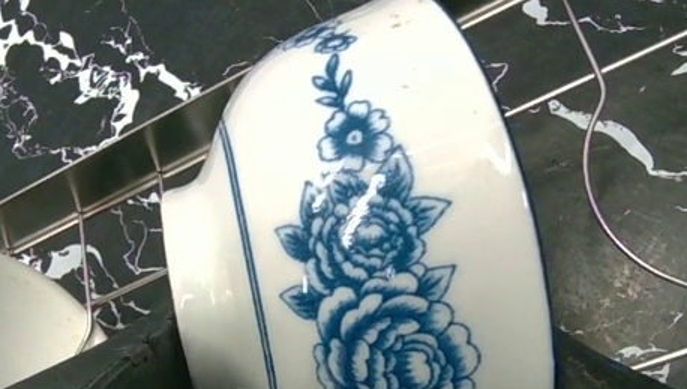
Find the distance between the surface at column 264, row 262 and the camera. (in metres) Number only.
0.099

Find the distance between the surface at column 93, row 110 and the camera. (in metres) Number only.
0.338

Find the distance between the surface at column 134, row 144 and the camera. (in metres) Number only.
0.300

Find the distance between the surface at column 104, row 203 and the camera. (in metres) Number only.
0.315

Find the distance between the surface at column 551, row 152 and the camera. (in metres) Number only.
0.238

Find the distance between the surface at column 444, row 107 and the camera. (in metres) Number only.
0.096

